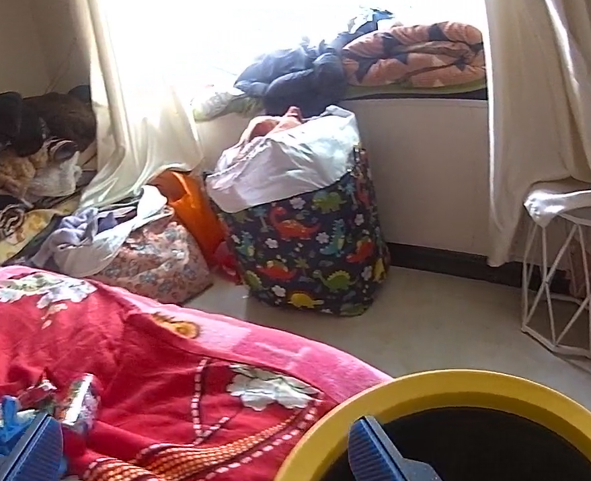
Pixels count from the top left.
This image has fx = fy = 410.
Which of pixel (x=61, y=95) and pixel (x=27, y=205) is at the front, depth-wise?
pixel (x=27, y=205)
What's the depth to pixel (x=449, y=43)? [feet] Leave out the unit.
3.9
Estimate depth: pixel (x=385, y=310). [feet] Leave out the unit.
4.4
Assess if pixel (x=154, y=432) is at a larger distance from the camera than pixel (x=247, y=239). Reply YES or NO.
NO
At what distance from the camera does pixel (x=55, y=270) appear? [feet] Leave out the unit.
4.4
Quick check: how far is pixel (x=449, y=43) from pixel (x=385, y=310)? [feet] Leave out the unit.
3.0
